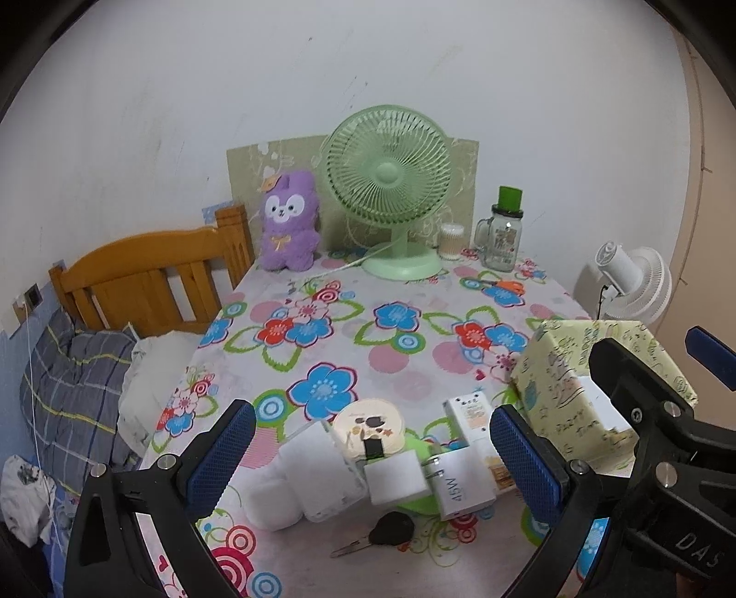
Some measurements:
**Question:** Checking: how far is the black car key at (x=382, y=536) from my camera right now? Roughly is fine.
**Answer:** Looks like 184mm.

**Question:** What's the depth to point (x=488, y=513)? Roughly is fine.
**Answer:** Looks like 196mm.

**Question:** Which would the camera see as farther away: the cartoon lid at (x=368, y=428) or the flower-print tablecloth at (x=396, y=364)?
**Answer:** The flower-print tablecloth sits farther back.

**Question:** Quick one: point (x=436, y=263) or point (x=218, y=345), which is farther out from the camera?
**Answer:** Point (x=436, y=263), I'd say.

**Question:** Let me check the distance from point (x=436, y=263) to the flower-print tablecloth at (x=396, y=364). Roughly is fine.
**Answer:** Approximately 301mm.

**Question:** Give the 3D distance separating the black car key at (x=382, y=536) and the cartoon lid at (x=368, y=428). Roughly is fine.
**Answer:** Around 111mm, point to point.

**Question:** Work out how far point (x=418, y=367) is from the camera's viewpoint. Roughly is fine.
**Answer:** The depth is 355mm.

